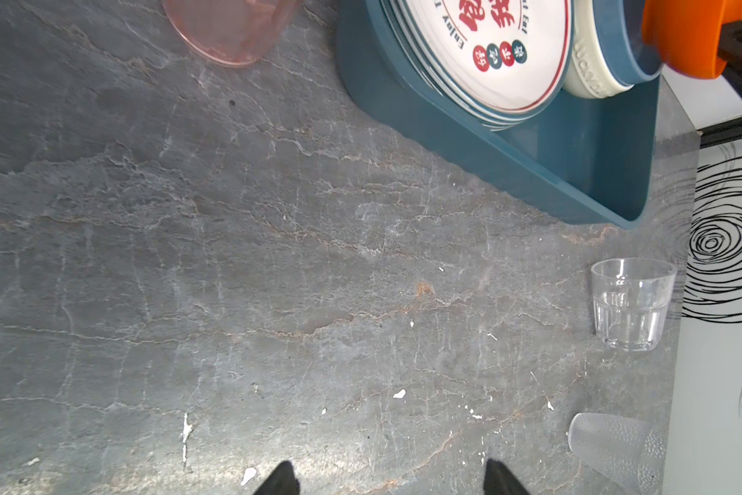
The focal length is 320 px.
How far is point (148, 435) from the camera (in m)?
0.171
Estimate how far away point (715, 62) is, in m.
0.267
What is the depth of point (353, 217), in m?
0.233
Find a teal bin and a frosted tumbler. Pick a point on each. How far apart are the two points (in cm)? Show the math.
Teal bin: pixel (572, 160), depth: about 38.2 cm
Frosted tumbler: pixel (620, 445), depth: about 35.0 cm
Gap in the image plane: about 30.5 cm
Depth gap = 38.2 - 35.0 = 3.2 cm
Straight-line distance = sqrt(gap in the image plane^2 + depth gap^2) = sqrt(30.5^2 + 3.2^2) = 30.7 cm
